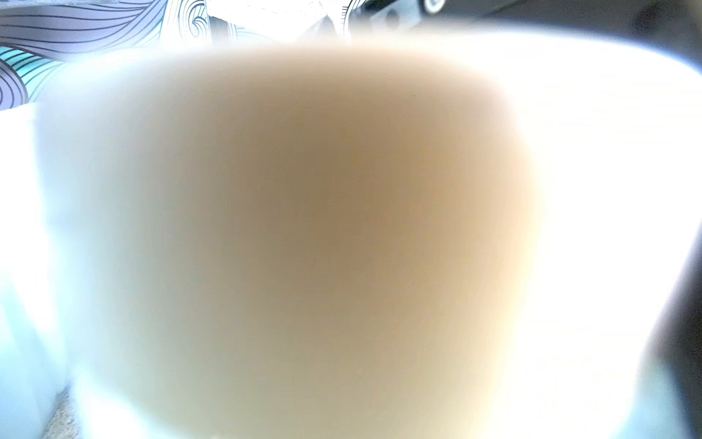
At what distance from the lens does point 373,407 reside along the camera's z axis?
0.07m

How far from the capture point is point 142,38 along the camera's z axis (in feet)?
1.44

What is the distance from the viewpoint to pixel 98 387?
0.249ft

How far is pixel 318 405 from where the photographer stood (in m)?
0.07
